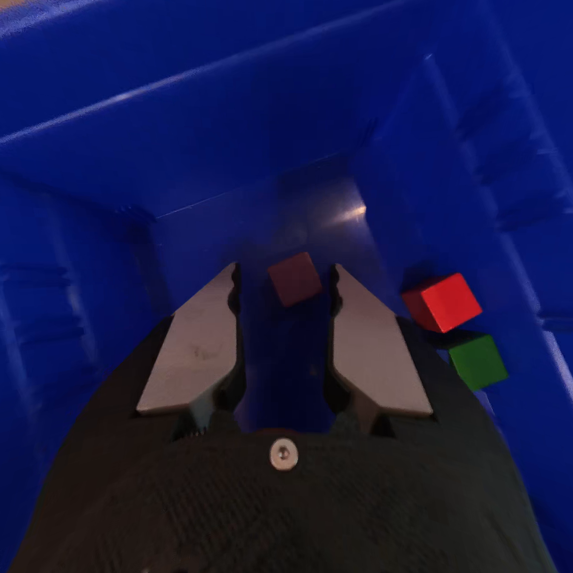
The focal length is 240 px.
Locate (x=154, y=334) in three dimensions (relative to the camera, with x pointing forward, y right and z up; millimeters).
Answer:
(83, -46, -17)

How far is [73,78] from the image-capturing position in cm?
7.9

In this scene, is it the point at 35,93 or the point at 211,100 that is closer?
the point at 35,93

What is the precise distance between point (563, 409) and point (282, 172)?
193 millimetres

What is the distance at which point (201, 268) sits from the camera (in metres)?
0.160

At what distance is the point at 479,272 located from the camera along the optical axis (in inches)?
4.96

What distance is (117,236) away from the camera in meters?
0.145

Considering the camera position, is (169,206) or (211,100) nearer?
(211,100)

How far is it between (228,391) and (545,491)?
7.45 inches

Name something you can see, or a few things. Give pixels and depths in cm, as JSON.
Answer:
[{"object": "blue bin", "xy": [217, 130], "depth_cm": 11.6}, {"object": "bright red cube", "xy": [443, 302], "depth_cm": 13.1}, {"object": "green cube", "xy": [477, 361], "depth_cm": 12.9}, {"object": "dark red cube", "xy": [294, 279], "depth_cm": 13.4}]

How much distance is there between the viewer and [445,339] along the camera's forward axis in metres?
0.144

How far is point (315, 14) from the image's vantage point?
0.086 metres

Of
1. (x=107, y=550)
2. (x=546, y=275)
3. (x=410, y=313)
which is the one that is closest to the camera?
(x=107, y=550)

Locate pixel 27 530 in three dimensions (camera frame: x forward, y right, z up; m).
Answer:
(0.043, -0.047, -0.044)

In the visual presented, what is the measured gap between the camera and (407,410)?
0.062m

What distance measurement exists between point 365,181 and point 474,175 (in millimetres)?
64

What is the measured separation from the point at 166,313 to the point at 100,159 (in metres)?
0.090

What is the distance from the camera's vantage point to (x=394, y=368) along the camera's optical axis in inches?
2.85
